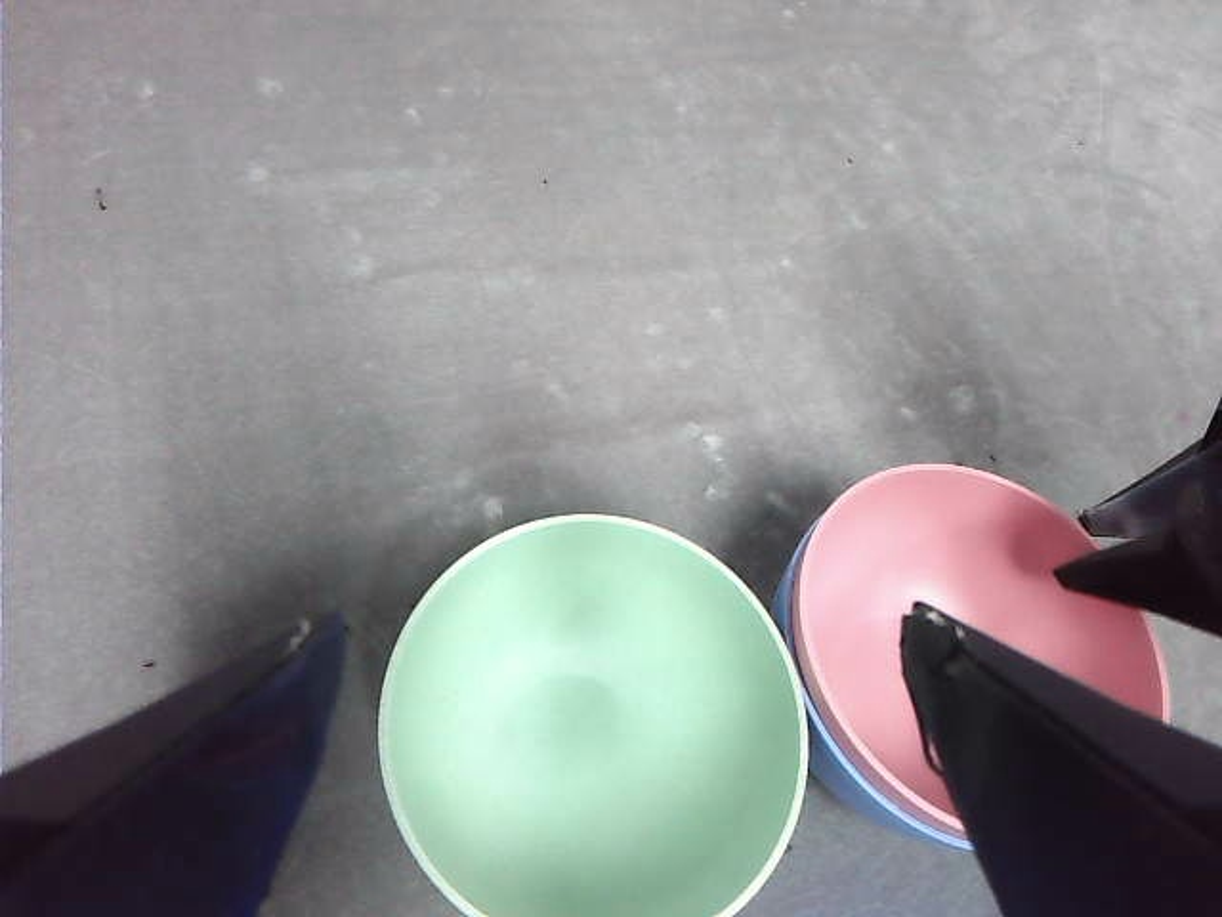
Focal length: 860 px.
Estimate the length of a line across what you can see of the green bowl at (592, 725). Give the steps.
True size ≈ 14.9 cm
Opposite edges: (380, 716), (802, 716)
Size in the image = 802 - 380 = 422 px
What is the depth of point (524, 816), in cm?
33.4
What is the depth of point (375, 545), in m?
0.39
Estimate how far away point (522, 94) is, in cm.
57.1
